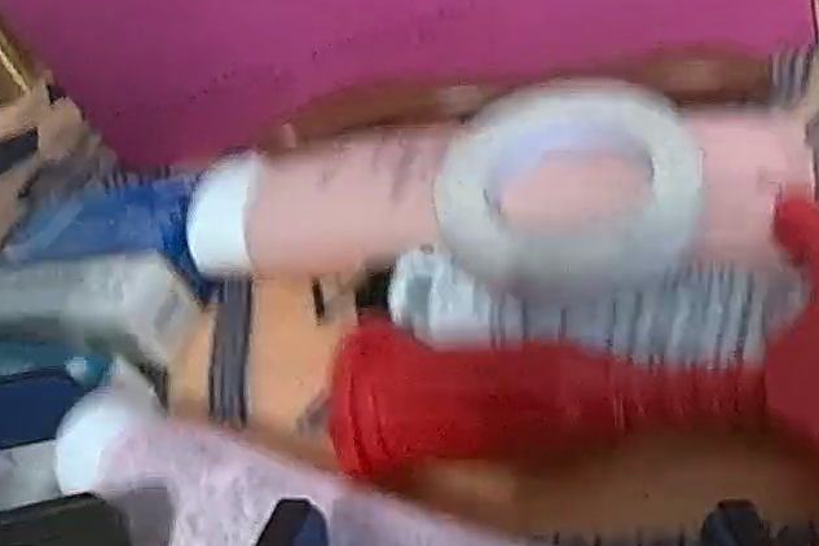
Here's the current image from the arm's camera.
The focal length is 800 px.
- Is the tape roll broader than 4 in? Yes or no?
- no
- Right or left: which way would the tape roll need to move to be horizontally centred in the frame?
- left
